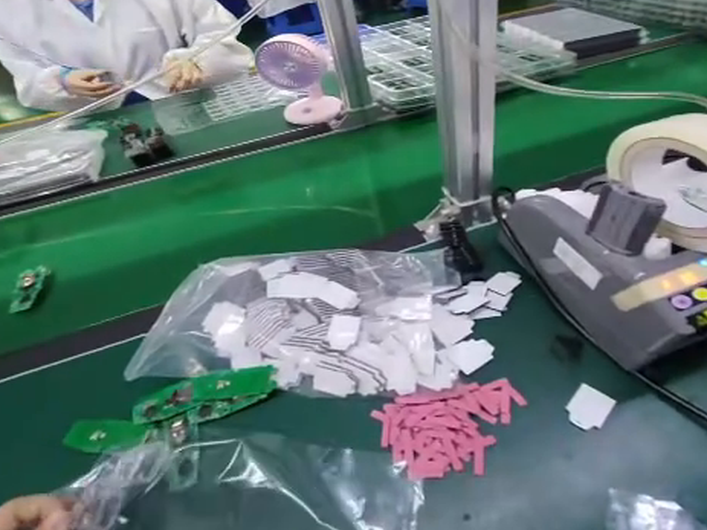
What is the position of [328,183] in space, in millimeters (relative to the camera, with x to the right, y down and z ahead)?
(-47, -197, 883)

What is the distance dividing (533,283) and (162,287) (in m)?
0.432

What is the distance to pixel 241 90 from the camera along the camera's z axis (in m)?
0.973

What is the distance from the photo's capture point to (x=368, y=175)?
870 millimetres

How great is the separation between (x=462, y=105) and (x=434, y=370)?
30.1cm

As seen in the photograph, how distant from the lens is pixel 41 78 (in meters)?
0.991

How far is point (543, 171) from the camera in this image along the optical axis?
5.067 feet

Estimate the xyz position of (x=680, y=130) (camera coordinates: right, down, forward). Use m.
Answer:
(0.212, -0.112, 0.287)

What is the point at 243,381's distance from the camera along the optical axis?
0.471 metres

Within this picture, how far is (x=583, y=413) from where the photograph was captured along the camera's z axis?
420 mm

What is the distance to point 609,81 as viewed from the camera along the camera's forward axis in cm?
106.2

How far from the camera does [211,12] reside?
38.52 inches

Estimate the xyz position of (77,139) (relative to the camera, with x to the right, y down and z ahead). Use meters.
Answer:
(-0.514, -0.304, 0.869)

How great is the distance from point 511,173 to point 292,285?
1332 mm

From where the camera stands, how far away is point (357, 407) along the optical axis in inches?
17.82

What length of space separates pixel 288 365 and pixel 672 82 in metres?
1.165
